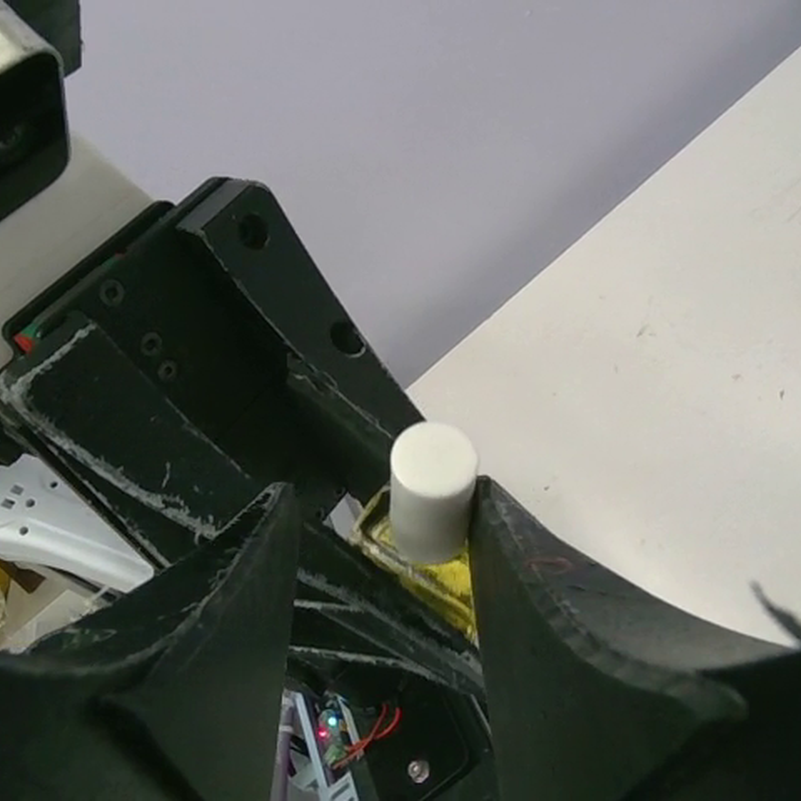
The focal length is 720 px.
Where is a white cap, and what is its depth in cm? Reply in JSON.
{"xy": [434, 454], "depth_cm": 12.8}
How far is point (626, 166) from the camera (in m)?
0.732
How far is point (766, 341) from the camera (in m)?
0.502
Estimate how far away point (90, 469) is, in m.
0.140
